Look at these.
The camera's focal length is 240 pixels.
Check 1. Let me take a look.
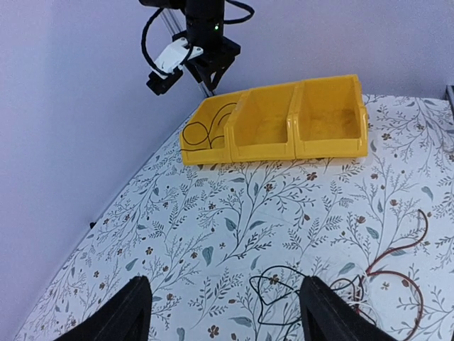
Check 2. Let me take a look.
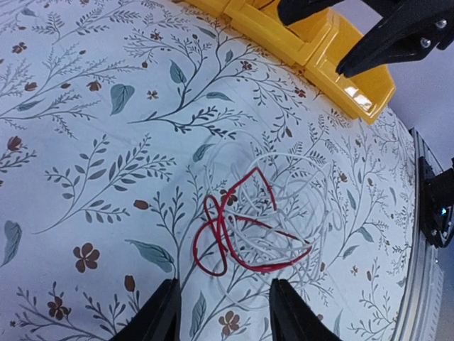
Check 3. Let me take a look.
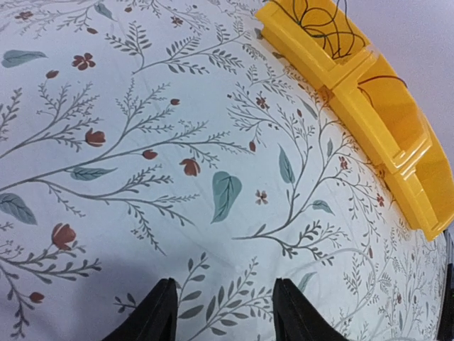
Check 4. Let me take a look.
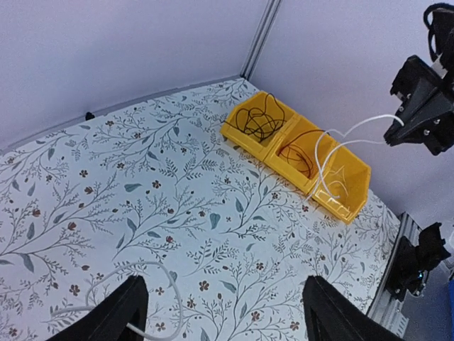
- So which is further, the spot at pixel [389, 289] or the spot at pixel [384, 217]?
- the spot at pixel [384, 217]
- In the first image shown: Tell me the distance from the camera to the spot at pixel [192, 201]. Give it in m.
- 0.458 m
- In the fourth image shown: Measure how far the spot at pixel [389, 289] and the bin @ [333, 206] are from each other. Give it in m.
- 0.247 m
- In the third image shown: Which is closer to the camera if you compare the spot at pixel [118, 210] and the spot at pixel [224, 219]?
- the spot at pixel [118, 210]
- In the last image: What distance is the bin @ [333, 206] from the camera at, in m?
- 0.483 m
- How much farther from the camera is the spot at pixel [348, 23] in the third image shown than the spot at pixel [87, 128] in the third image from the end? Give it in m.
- 0.150 m
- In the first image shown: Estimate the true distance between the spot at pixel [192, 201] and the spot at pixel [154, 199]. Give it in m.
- 0.109 m
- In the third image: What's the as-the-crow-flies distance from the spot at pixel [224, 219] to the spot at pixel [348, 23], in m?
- 0.361 m
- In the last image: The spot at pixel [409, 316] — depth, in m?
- 0.379 m
